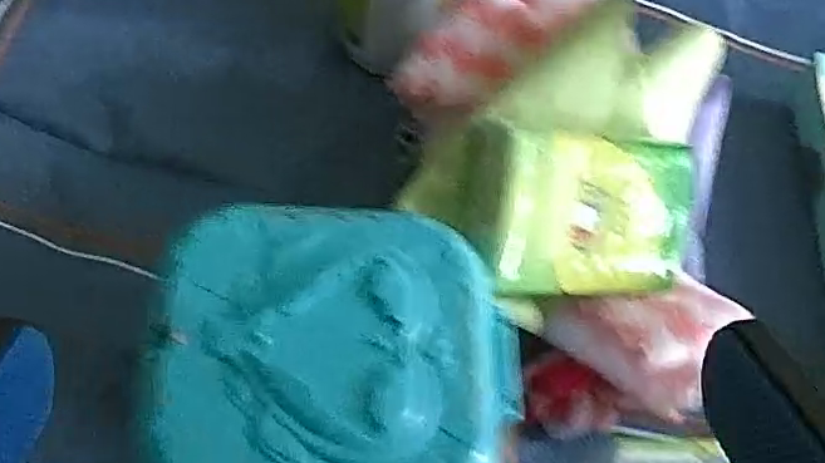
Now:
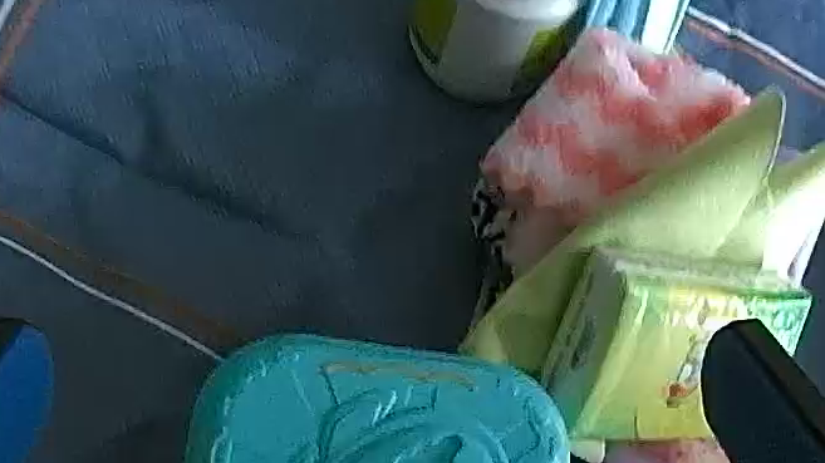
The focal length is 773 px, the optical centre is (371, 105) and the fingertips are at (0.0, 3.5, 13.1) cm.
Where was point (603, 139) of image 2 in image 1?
[486, 44]
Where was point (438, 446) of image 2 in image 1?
[363, 266]
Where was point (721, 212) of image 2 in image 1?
[596, 82]
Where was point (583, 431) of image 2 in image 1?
[507, 283]
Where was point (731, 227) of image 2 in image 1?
[609, 98]
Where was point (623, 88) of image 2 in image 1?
[497, 2]
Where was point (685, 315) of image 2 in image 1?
[575, 162]
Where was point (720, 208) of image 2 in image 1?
[594, 79]
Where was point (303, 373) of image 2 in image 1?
[242, 222]
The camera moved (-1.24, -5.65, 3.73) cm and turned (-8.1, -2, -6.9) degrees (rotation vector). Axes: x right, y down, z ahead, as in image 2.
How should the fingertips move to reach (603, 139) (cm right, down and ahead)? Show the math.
Same point in image 1: (486, 44)
Lens distortion: small
With the camera's turn undone = (486, 44) rotated by (8.1, 2, 6.9) degrees = (530, -52)
Parallax in y = -52 - 139 = -191 px
Pixels from centre = -52 - 105 = -157 px
Depth = (focal length × move down - pixels from centre × move ahead) / parallax = (773 × (-5.65) - (-157) × 3.73) / (-191) = (-4367.45 - (-585.61)) / (-191) = -3781.84 / (-191) = 19.8 cm
Right of the camera ≈ 6.1 cm
Down from the camera ≈ 0.9 cm
From the fingertips = (right, down, depth) - fingertips = (6.1, 0.9, 19.8) - (0.0, 3.5, 13.1) = (6.1, -2.6, 6.7) cm
Between the fingers? no
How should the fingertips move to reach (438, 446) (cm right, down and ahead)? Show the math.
Same point in image 1: (363, 266)
Lens distortion: too large to triangulate
Depth ≈ 14.5 cm
Right of the camera ≈ 1.4 cm
Down from the camera ≈ 6.9 cm
From the fingertips = (right, down, depth) - fingertips = (1.4, 6.9, 14.5) - (0.0, 3.5, 13.1) = (1.4, 3.4, 1.4) cm
Between the fingers? no
